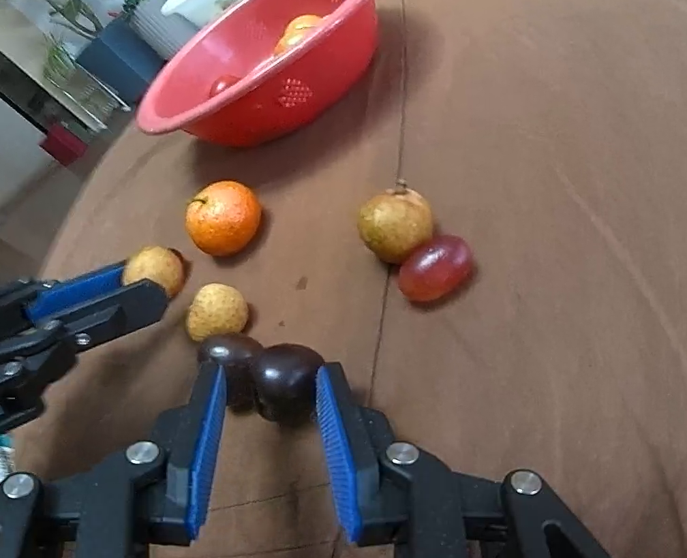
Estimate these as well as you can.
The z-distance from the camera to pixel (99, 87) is 91.5 inches.
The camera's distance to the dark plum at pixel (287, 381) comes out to 4.7 inches.
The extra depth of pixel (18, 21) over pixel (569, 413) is 68.7 inches.
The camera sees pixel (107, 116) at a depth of 100.4 inches.
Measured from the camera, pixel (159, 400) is 7.0 inches away.
